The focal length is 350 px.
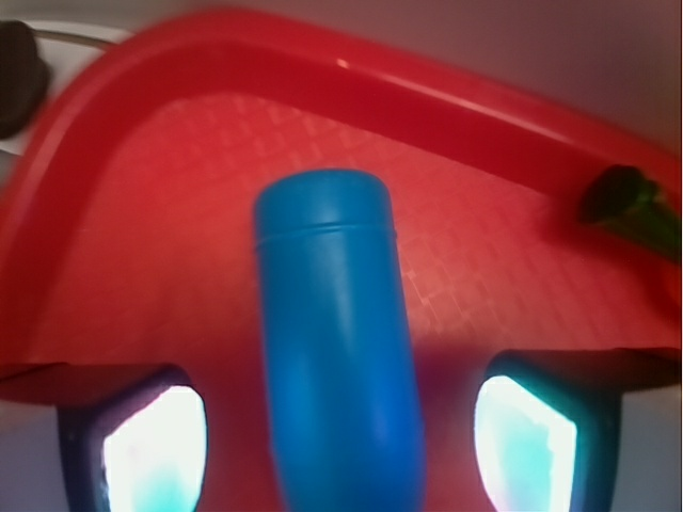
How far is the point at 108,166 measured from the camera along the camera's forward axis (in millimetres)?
119

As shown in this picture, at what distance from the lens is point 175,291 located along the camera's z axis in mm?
114

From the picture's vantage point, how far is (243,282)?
11.6 cm

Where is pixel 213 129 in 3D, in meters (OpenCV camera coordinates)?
(-0.039, -0.046, 0.123)

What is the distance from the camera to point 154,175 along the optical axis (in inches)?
4.73

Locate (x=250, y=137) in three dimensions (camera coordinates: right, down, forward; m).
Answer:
(-0.026, -0.044, 0.123)

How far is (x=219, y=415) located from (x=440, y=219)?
9.6 centimetres

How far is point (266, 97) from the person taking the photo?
12.4 cm

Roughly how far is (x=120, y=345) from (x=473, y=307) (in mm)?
116

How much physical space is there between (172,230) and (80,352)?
0.163ft

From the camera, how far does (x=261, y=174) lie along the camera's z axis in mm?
121

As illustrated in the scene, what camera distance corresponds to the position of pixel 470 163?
4.79 inches

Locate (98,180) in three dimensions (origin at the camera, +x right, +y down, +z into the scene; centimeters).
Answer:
(-7.8, -2.8, 11.8)

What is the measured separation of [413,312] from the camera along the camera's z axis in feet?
0.375

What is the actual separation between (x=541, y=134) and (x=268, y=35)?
0.093 meters

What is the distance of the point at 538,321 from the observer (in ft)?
0.374

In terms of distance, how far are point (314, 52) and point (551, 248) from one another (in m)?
0.102

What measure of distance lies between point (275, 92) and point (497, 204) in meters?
0.087
